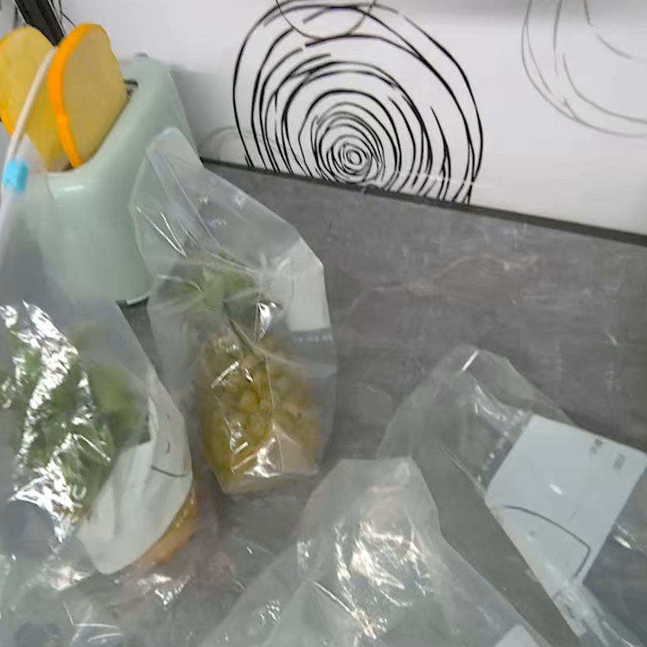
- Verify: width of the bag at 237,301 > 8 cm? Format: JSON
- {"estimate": true}
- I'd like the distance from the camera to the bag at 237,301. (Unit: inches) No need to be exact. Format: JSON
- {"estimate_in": 17}
